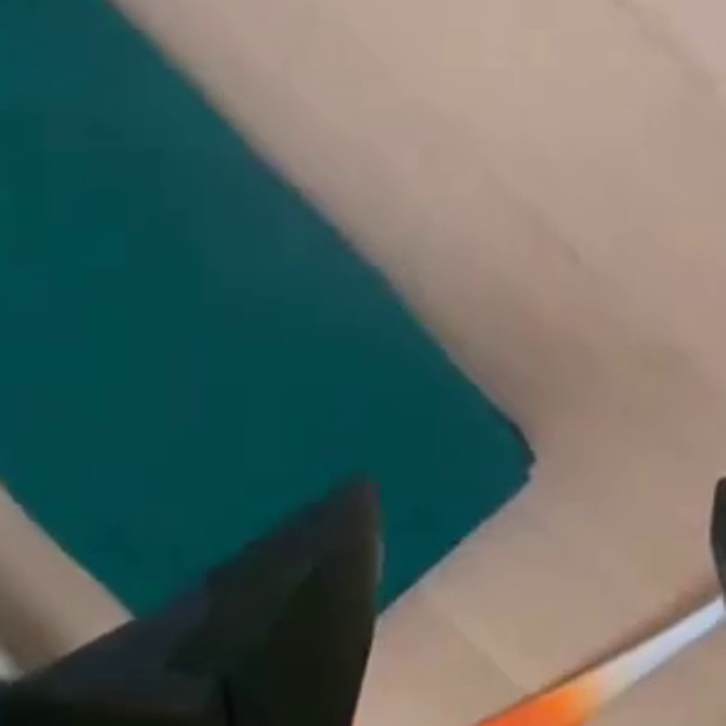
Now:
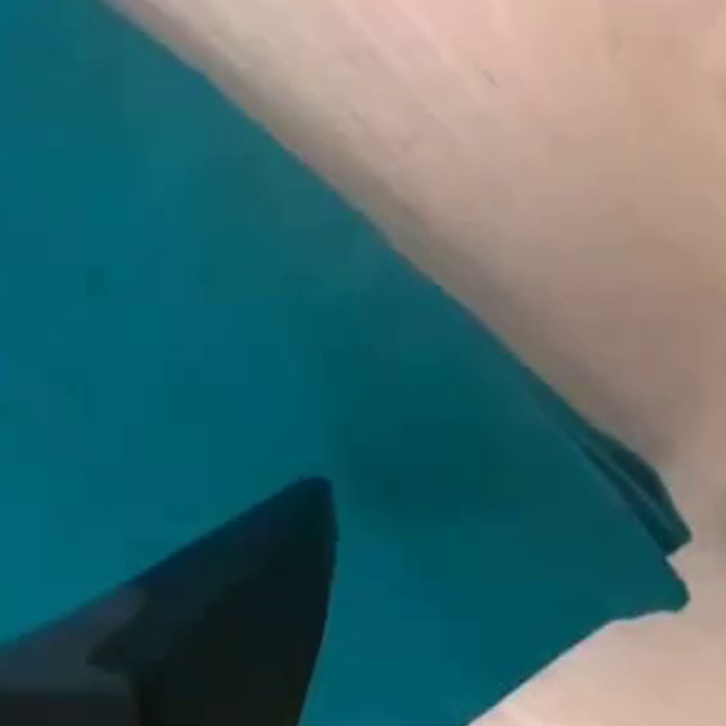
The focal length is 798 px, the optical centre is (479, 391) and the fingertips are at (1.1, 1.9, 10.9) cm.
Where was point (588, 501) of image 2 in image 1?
[478, 440]
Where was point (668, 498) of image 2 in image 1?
[521, 440]
